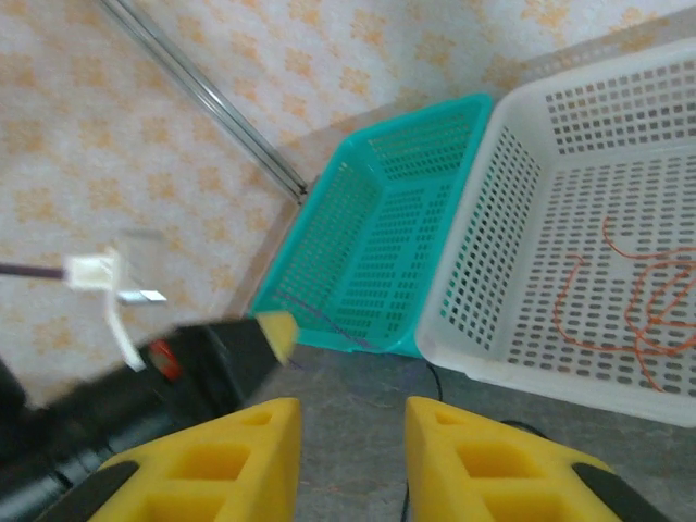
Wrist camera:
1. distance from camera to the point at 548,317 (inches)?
Estimated at 16.5 in.
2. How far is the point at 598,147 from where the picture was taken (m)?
Depth: 0.485 m.
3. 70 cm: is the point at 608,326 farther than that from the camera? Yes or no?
No.
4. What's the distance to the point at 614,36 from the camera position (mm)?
459 mm from the camera.
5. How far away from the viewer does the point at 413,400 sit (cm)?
The camera is 8.7 cm from the point at 413,400.
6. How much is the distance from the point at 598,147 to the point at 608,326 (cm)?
About 22.0 cm apart.
